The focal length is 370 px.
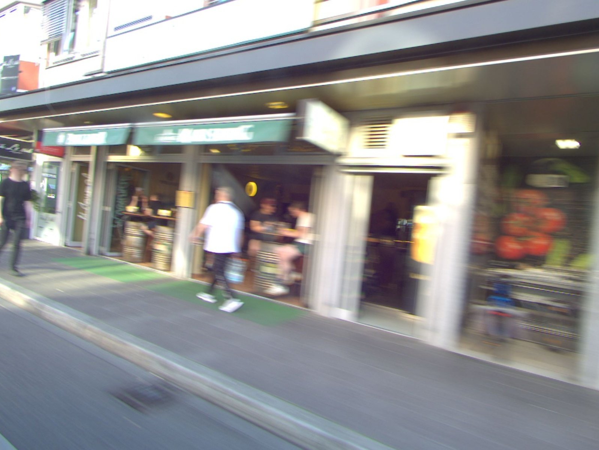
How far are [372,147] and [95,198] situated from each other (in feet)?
23.5

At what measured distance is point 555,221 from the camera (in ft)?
21.2

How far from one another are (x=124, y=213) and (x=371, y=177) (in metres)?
6.56

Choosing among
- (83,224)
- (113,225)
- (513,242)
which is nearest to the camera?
(513,242)

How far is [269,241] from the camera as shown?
6443 millimetres

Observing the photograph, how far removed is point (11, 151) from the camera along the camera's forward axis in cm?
1043

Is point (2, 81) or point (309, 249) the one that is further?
point (2, 81)

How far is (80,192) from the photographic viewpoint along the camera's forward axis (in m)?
10.4

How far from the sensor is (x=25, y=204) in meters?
6.75

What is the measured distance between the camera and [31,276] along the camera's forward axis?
6618 millimetres

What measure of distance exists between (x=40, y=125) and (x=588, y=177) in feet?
40.7

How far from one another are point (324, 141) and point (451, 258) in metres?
2.17

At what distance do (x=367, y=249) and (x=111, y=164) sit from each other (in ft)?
21.5

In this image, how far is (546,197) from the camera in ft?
21.4

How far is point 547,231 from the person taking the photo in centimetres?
650

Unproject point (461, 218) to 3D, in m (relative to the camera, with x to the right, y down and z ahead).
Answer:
(2.01, -0.07, 4.51)

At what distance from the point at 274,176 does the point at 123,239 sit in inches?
268

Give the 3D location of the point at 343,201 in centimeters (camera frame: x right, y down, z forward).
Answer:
(65, -34, 543)

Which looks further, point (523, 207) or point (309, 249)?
point (523, 207)

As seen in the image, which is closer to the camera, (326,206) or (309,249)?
(326,206)

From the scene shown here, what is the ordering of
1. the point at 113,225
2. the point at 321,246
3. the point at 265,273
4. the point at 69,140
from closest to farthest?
1. the point at 321,246
2. the point at 265,273
3. the point at 69,140
4. the point at 113,225

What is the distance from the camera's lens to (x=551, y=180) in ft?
21.3

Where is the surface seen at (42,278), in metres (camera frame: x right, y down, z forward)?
(-4.46, 0.89, 6.57)
